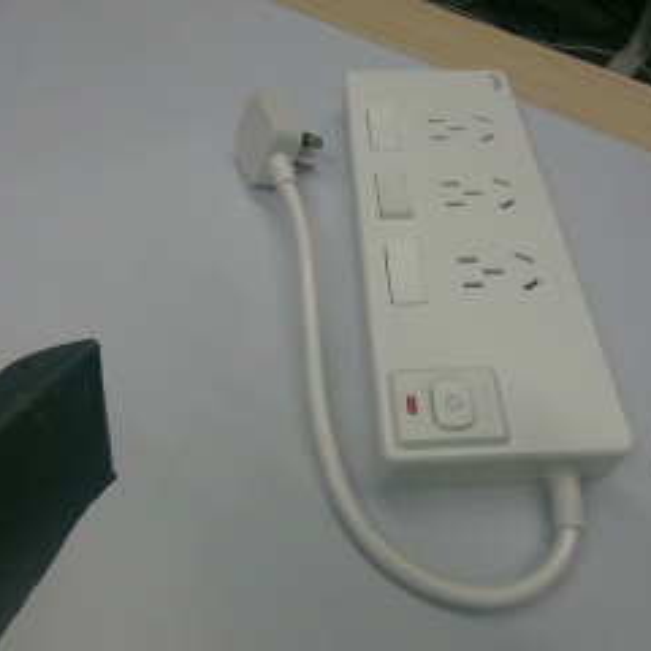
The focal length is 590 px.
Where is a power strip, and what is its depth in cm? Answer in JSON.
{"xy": [497, 400], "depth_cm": 20.2}
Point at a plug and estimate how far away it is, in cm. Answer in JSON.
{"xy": [269, 134], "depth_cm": 27.0}
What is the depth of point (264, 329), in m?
0.25
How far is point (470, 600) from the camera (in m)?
0.18
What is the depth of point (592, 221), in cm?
28.6
